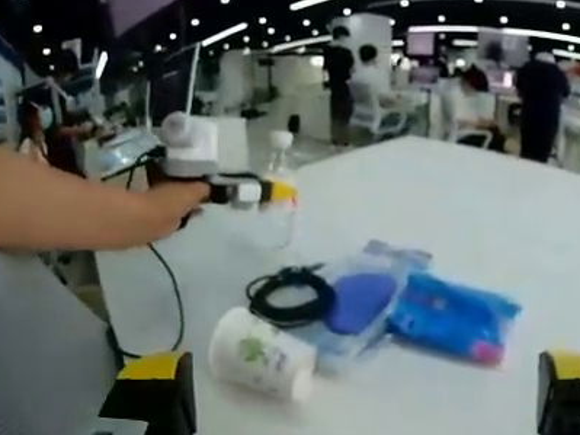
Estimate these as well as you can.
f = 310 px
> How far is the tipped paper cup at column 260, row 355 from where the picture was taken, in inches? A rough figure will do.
9 in
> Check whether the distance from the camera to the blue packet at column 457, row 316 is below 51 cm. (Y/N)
Y
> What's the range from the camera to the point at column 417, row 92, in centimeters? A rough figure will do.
331 cm
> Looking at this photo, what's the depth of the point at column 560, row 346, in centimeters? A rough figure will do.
22 cm
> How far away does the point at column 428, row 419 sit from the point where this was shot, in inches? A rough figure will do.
8 in
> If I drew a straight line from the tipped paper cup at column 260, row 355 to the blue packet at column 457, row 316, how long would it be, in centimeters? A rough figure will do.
20 cm
